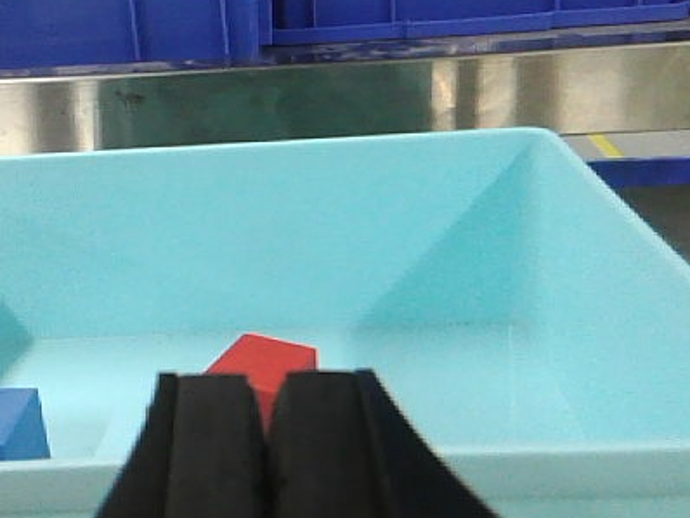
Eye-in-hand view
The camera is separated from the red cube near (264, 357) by 34.9 centimetres.
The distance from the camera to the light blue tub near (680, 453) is 20.8 centimetres.
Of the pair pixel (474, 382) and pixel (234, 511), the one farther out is pixel (474, 382).
